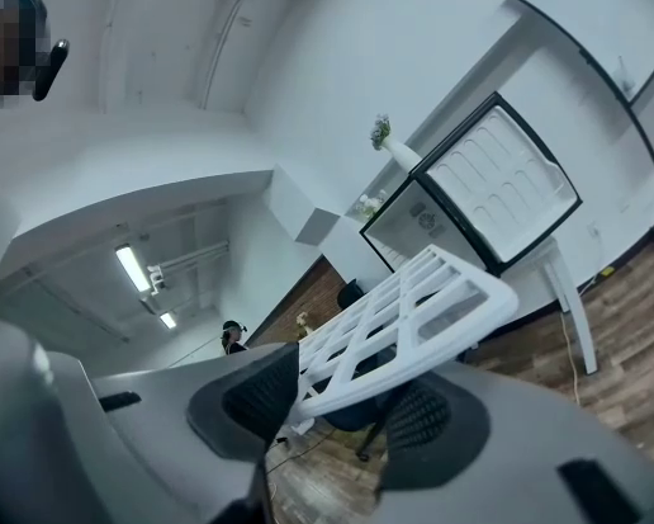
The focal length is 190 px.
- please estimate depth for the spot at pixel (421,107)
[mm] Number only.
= 782
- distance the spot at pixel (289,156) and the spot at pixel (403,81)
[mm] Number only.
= 1013
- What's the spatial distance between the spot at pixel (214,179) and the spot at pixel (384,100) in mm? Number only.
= 1162
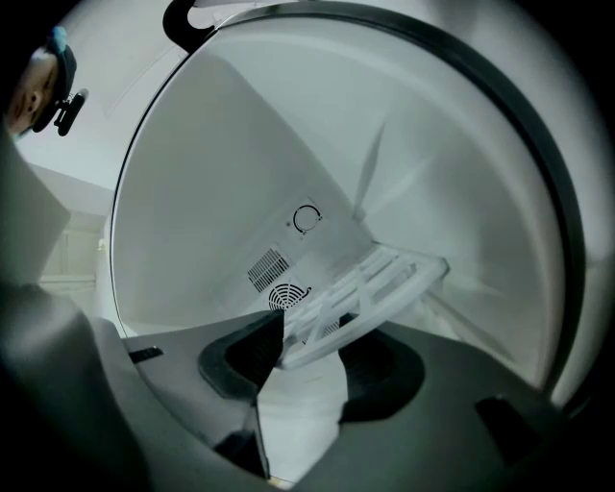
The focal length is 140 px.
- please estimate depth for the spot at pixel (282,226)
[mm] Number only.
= 235
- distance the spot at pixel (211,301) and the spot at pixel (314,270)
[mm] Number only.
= 247
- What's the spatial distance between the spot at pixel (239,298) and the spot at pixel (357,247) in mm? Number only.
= 249
